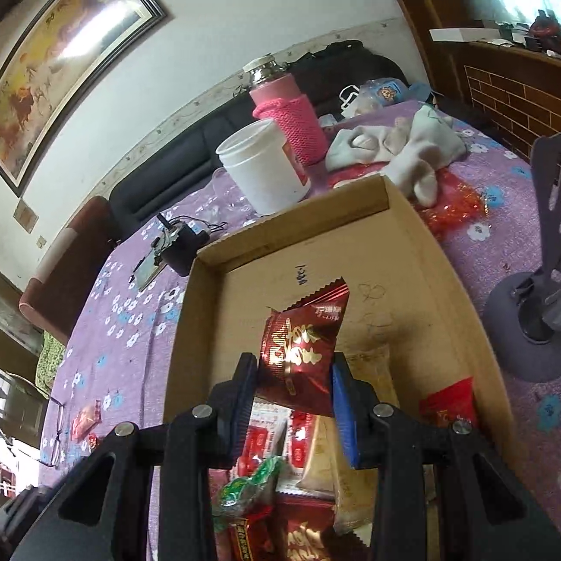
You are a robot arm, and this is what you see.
the on-screen vertical direction for getting the dark red foil snack packet at pixel column 298, row 343 to the brown armchair at pixel column 82, row 254 is up
Left/right direction to push the dark red foil snack packet at pixel column 298, row 343 to the purple floral cloth at pixel column 125, row 338: left.
To reach the brown armchair at pixel column 82, row 254, the shallow brown cardboard box at pixel column 360, row 232 would have to move horizontally in the image, toward the left.
toward the dark red foil snack packet at pixel column 298, row 343, the camera-relative depth direction for the brown armchair at pixel column 82, row 254: closer
Pushing the shallow brown cardboard box at pixel column 360, row 232 to the dark red foil snack packet at pixel column 298, row 343 moves it, in depth from the camera, closer
the depth move for the dark red foil snack packet at pixel column 298, row 343 to reach the purple floral cloth at pixel column 125, row 338, relative to the camera, is farther
The shallow brown cardboard box at pixel column 360, row 232 is the target; the vertical direction the dark red foil snack packet at pixel column 298, row 343 needs to travel in the image is up.
